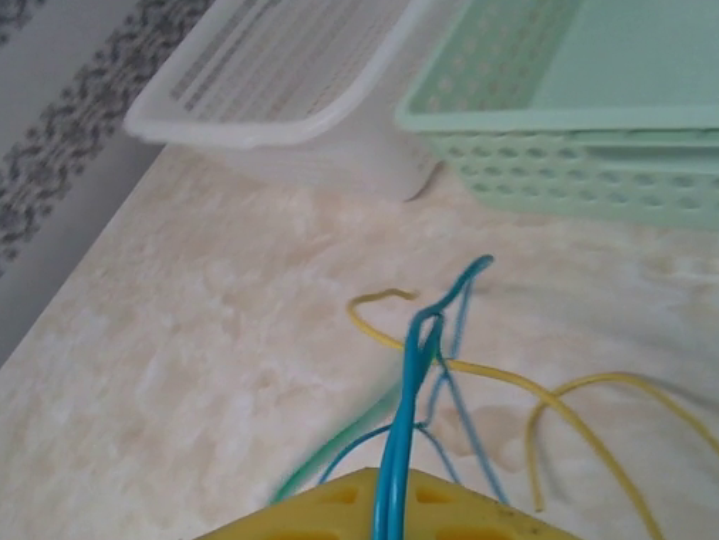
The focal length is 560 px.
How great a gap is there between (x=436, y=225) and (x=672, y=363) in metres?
0.157

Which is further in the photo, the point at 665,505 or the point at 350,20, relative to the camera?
the point at 350,20

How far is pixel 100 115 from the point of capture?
0.669m

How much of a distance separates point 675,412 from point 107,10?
0.708 metres

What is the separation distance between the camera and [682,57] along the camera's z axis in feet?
0.982

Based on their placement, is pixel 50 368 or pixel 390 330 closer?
pixel 390 330

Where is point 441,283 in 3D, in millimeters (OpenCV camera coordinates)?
(46, 8, 309)

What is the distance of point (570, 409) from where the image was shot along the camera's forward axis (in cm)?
22.9

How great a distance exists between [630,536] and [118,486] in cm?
30.9

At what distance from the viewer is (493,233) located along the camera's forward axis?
1.009 ft

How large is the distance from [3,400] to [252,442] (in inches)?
13.30

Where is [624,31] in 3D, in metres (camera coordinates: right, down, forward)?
(0.162, -0.146, 0.336)

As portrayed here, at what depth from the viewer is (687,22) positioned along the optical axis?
0.312 metres

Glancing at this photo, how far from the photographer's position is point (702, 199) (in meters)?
0.218

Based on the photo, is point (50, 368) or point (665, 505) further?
point (50, 368)

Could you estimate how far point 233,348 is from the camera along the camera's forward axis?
0.378 meters

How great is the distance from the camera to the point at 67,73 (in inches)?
25.21
